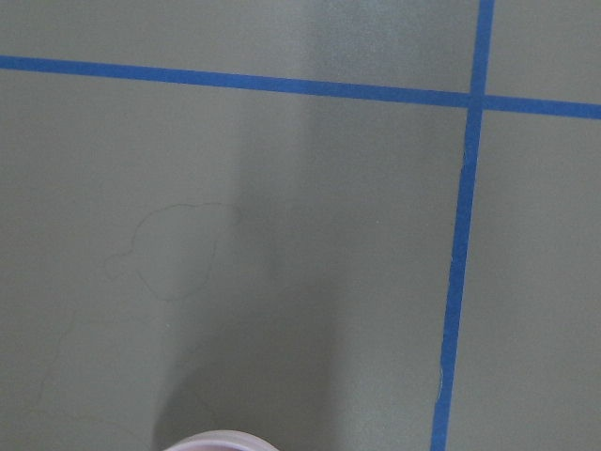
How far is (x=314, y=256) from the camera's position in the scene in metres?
0.309

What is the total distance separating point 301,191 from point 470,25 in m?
0.165

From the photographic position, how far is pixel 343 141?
0.309 meters

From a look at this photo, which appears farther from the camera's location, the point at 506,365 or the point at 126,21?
the point at 126,21

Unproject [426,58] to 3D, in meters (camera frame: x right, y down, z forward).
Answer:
(0.089, -0.116, 0.305)

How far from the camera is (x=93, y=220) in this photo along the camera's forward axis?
0.324m

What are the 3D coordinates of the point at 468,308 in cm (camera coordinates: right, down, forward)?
(11.6, 5.9, 29.9)

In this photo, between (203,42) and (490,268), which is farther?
(203,42)

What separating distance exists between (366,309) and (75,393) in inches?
8.85

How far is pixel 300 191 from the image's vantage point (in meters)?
0.311

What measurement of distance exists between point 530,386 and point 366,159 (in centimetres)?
19.2

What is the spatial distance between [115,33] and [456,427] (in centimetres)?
37.7

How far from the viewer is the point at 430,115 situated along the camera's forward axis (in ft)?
0.997

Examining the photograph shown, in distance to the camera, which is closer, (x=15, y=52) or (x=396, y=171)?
(x=396, y=171)

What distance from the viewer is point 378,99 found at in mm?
307

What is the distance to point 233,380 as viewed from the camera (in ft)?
1.023

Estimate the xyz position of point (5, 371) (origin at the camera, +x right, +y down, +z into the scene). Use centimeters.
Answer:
(-22.4, 11.2, 32.7)

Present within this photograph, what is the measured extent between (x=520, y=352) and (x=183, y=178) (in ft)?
0.875

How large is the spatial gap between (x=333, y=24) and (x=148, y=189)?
0.591 feet

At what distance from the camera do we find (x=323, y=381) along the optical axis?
1.005 ft

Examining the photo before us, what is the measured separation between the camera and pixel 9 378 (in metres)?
0.327
